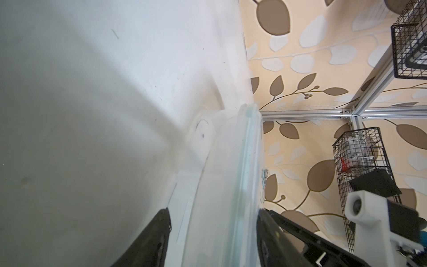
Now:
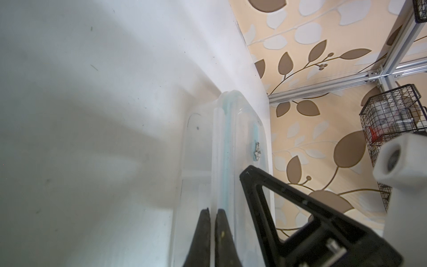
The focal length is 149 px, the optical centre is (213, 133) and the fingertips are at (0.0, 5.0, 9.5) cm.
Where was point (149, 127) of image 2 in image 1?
[161, 122]
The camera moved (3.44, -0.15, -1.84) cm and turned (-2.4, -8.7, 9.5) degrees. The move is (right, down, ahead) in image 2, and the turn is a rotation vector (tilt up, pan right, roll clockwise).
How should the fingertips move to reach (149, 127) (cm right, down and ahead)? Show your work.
In image 1: (161, 122)
Lens distortion: small
Corrected for the turn = (161, 122) rotated by (2.4, 8.7, -9.5) degrees = (184, 123)
Shift in x = 184 − 149 = 35 px
Pixels from centre = 184 − 213 = -29 px
Depth = (focal length × move right − pixels from centre × move ahead) / shift = (149 × 3.44 − (-29) × (-1.84)) / 35 = (512.56 − 53.36) / 35 = 459.2 / 35 = 13.1 cm
Right of the camera = (x − centre x) × depth / focal length = (149 − 213) × 13.1 / 149 = -5.6 cm
Down from the camera = (y − centre y) × depth / focal length = (127 − 133) × 13.1 / 149 = -0.5 cm
Offset = (right, down, depth) − fingertips = (-5.6, -0.5, 13.1) − (0.0, 5.0, 9.5) = (-5.6, -5.5, 3.6) cm
Is that point where the fingertips would close? no
